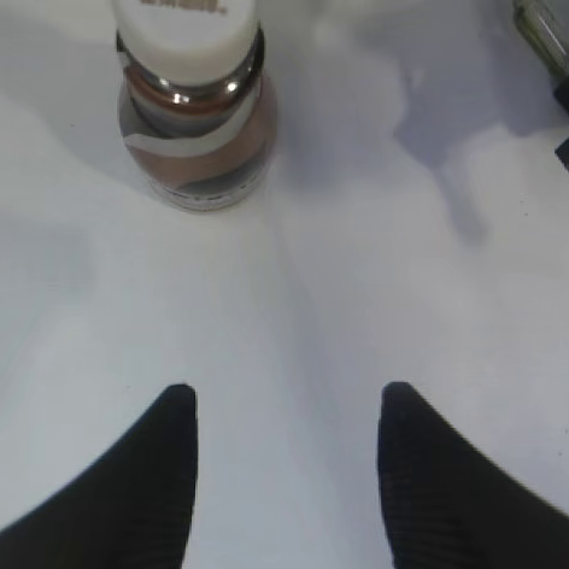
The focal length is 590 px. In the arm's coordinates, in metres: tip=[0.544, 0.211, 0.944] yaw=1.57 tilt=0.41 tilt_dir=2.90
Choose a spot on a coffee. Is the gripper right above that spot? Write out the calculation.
Coffee: pixel (194, 101)
Going straight down, the gripper lands at: (248, 345)
Error right in the picture ~ -0.021 m
Error up in the picture ~ 0.076 m
Picture right, in the arm's axes = (cos(yaw), sin(yaw)) = (cos(1.57), sin(1.57)) = (0.001, 1.000)
Picture up, in the arm's axes = (-sin(yaw), cos(yaw)) = (-1.000, 0.001)
Move = error right * picture right + error up * picture up = -0.021 * (0.001, 1.000) + 0.076 * (-1.000, 0.001) = (-0.076, -0.021) m
Goal = tip + move = (0.544, 0.211) + (-0.076, -0.021) = (0.468, 0.190) m
Distance to move = sqrt((-0.076)**2 + (-0.021)**2) = 0.079 m
Lined up (within 0.02 m)? 0.079 >= 0.02, so no
